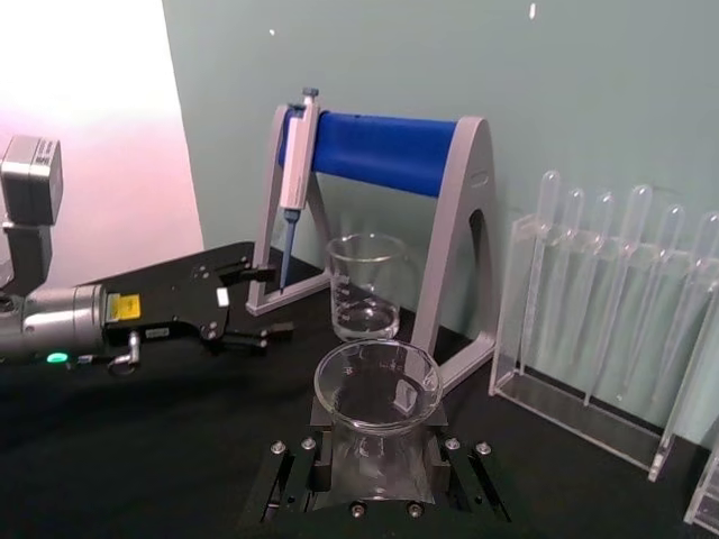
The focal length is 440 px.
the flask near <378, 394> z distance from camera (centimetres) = 17
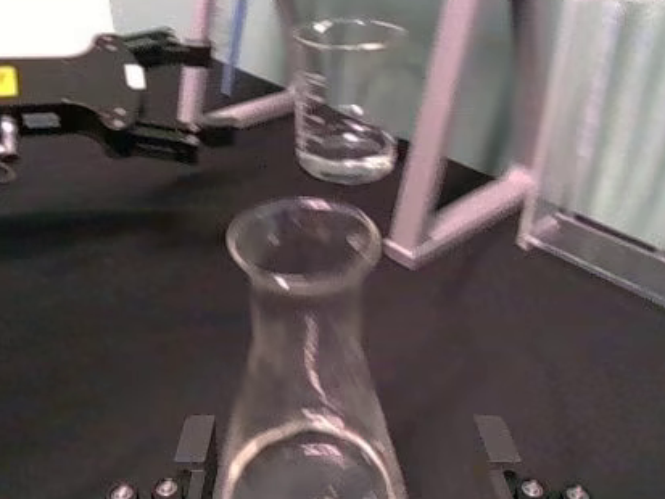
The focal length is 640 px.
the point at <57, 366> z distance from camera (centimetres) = 35
